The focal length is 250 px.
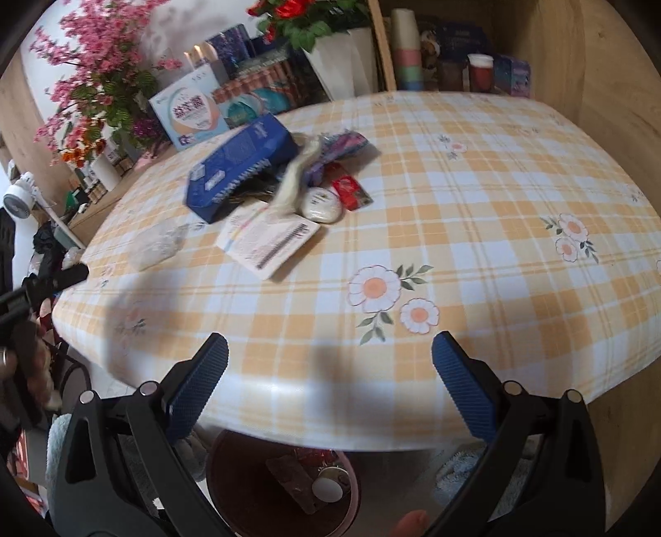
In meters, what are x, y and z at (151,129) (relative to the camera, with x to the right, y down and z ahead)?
(-0.766, -0.575, 0.769)

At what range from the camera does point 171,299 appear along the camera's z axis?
22.4 centimetres

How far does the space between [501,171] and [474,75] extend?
1.364 ft

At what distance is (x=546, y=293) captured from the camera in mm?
138

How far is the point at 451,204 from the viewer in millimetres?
212

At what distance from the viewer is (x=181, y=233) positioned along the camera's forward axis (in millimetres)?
296

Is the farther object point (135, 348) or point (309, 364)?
point (135, 348)

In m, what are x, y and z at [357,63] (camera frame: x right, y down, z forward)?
(0.057, -0.445, 0.432)

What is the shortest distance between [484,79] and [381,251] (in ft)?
1.88

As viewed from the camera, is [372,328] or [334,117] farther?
[334,117]

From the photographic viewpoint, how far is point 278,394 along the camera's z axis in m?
0.15

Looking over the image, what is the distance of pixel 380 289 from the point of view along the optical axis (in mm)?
179

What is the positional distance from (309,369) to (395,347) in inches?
2.24

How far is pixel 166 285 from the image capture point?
0.24m

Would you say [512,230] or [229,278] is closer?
[512,230]

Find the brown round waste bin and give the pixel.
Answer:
(231, 488)

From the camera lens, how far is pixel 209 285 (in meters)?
0.22

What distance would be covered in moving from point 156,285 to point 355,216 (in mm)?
235
